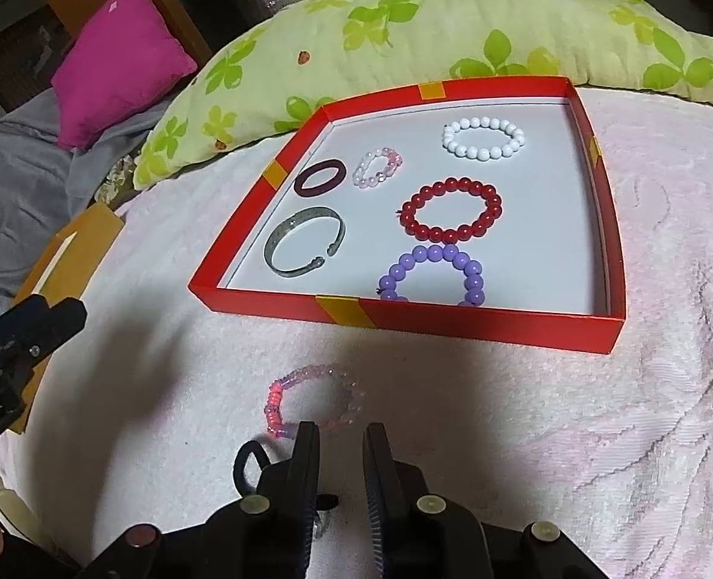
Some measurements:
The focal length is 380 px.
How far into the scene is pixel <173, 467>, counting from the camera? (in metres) 0.197 metres.
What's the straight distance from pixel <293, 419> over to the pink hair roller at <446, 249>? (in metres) No pink hair roller visible.
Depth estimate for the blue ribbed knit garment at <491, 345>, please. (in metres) Not visible.
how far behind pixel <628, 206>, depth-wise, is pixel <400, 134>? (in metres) 0.129 metres.
